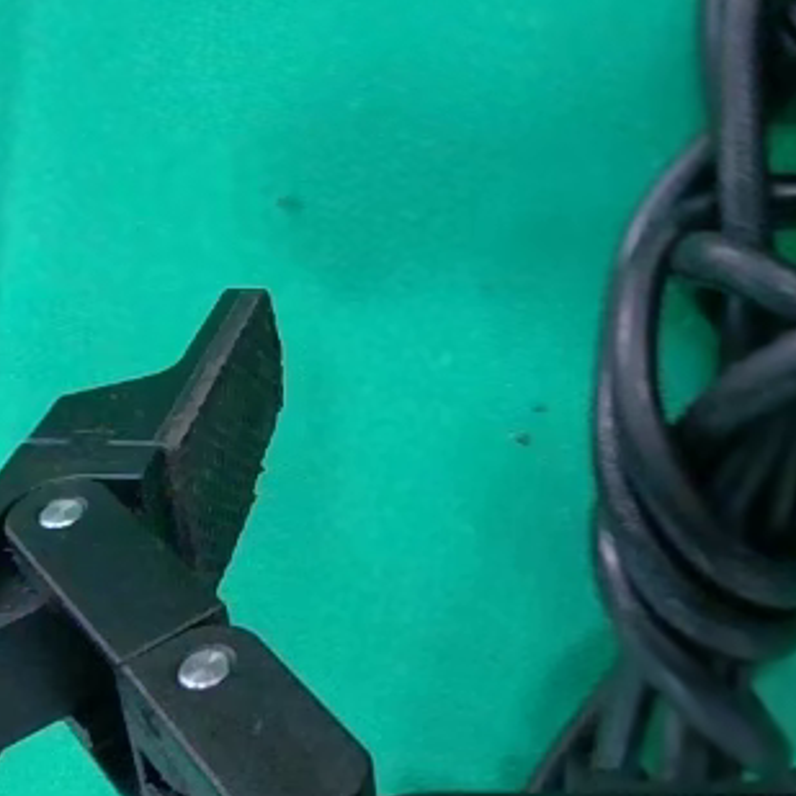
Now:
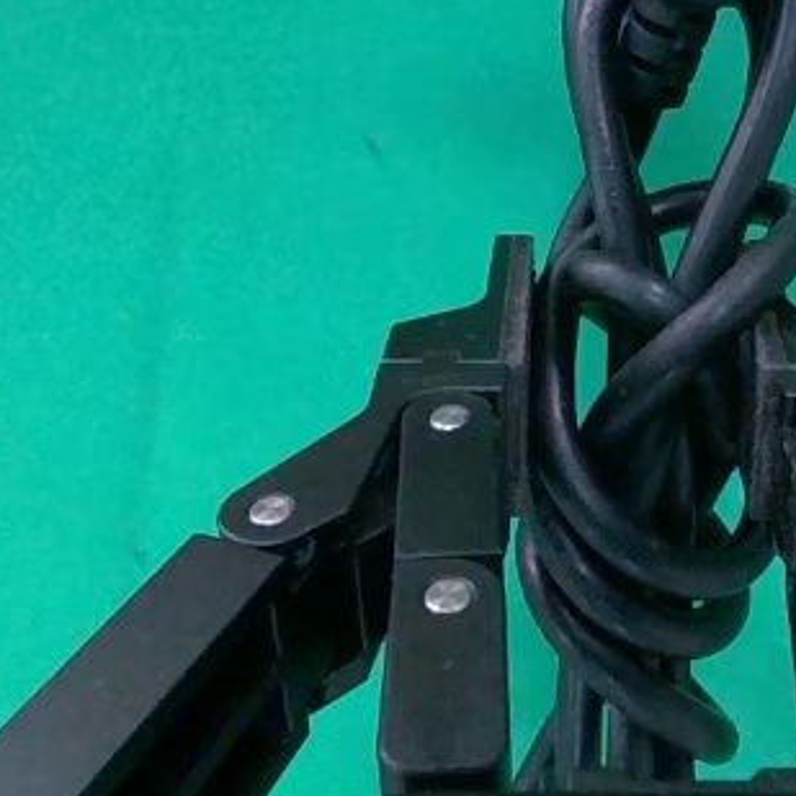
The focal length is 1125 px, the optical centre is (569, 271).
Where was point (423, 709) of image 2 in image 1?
on the gripper
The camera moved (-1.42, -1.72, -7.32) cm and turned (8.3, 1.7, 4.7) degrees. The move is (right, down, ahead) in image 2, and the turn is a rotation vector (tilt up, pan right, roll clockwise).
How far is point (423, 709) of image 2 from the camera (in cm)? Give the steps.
Same point in image 1: it moves with the camera, so can't triangulate
Estimated depth ≈ 8.3 cm
